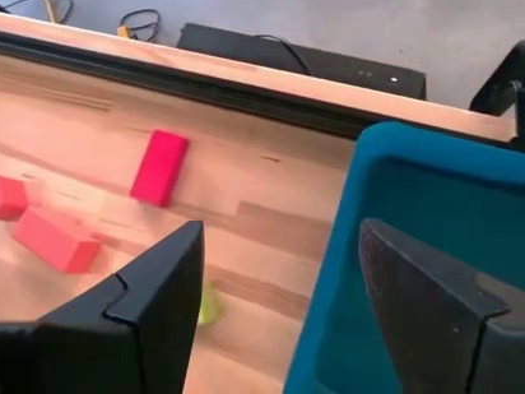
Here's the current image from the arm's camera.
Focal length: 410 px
What length does the red block at pixel column 156, row 179 have?

5.9 cm.

Would the red block at pixel column 156, row 179 make it through a 2 cm-wide passage?

No.

